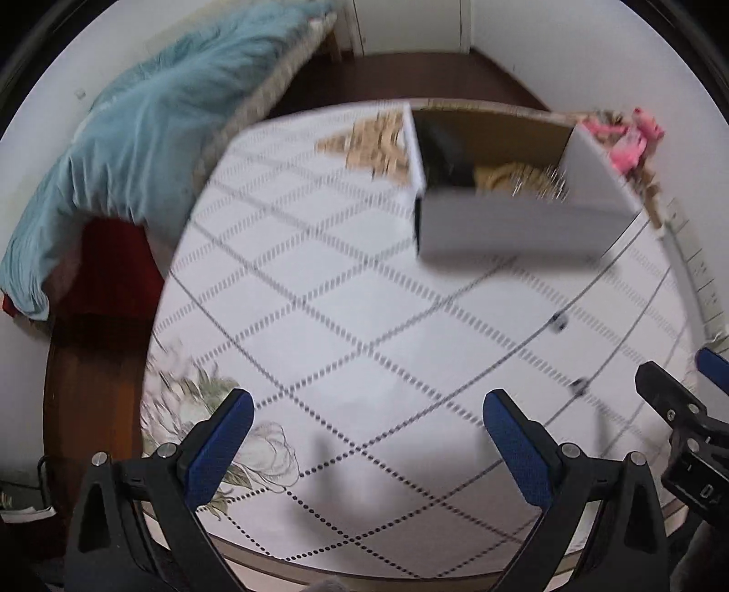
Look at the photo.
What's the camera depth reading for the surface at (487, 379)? About 171 mm
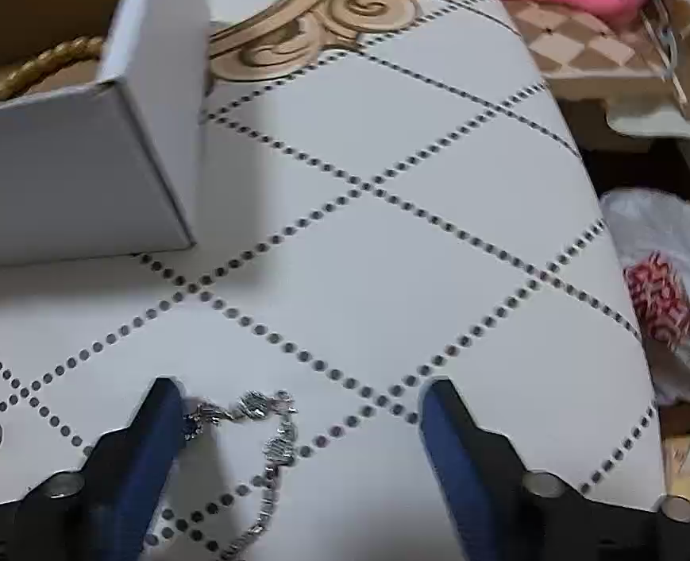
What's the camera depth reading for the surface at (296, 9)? About 196 mm
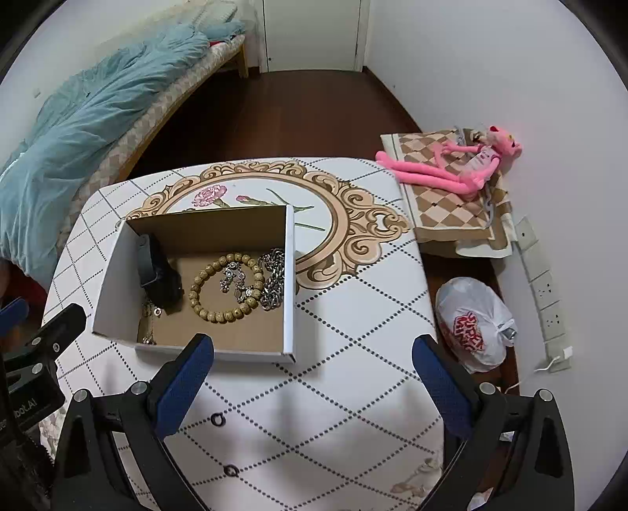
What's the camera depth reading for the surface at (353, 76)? About 1614 mm
